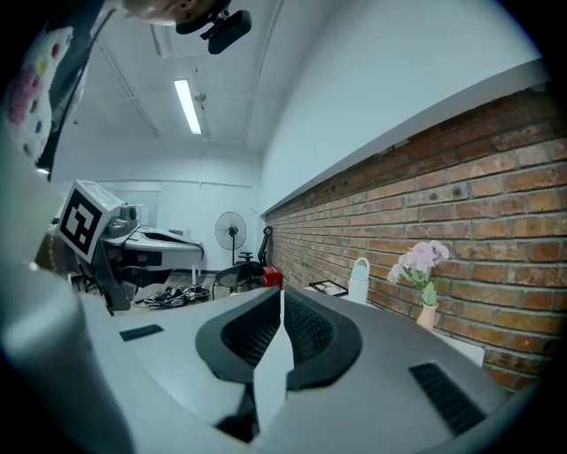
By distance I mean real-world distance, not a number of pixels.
Between the spot at (296,203) and the spot at (177,124), the distance is 322 cm.
The segment joining the spot at (194,282) and the spot at (205,284) has a length of 21 cm.
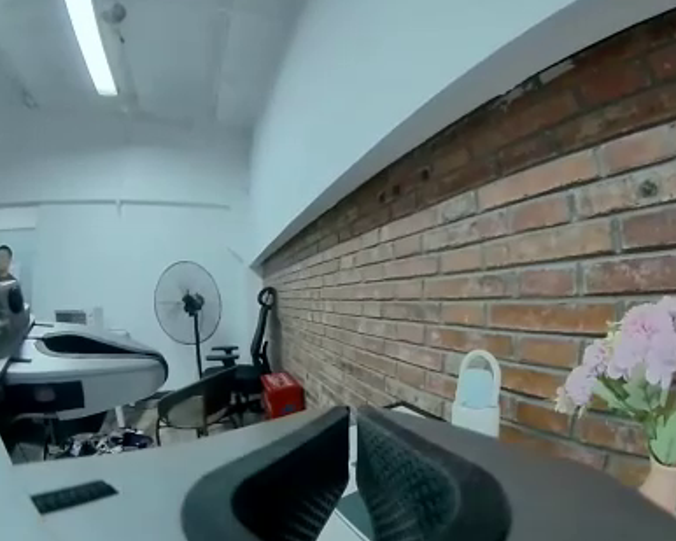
Between the spot at (533,163) and the spot at (312,158), the distance is 79 cm.
The segment joining the spot at (188,91) and the spot at (503,67) has a length of 325 cm.
